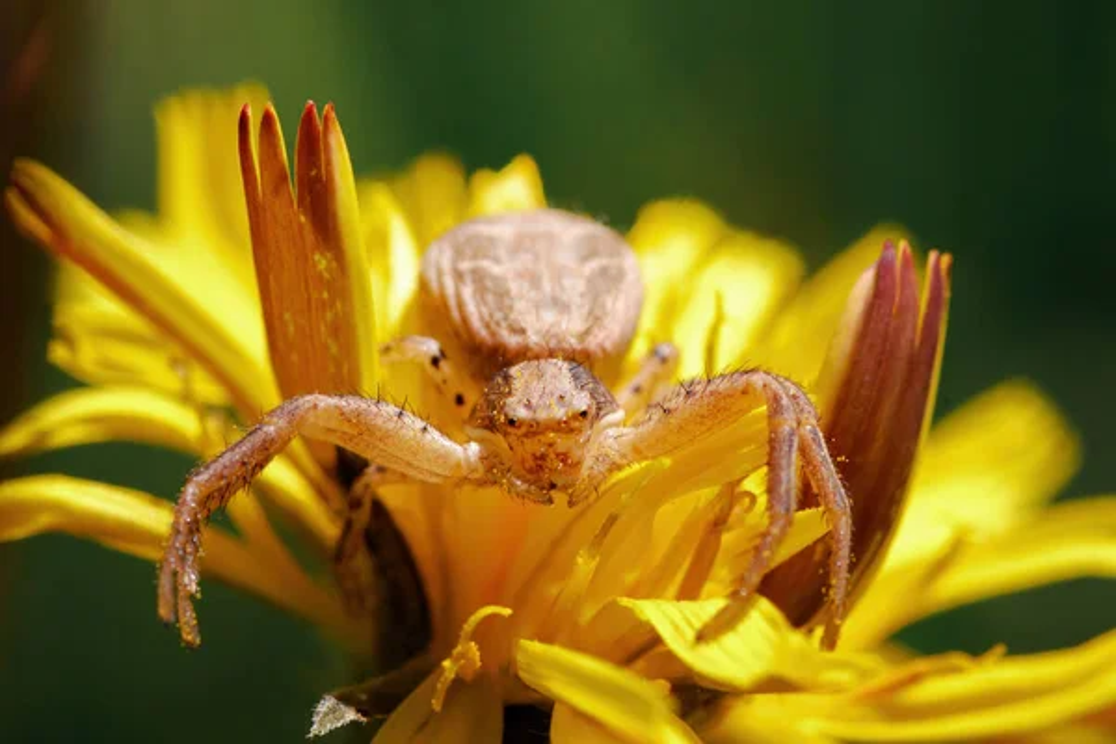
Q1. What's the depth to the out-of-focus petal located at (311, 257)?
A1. About 46 mm

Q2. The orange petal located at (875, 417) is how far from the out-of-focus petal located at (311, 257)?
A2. About 11 mm

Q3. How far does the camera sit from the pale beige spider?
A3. About 50 mm

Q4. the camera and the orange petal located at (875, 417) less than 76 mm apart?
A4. Yes

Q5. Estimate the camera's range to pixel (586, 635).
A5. About 47 mm

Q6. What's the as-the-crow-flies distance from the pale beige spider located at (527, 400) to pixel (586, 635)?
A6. About 6 mm

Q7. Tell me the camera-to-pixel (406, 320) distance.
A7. About 57 mm

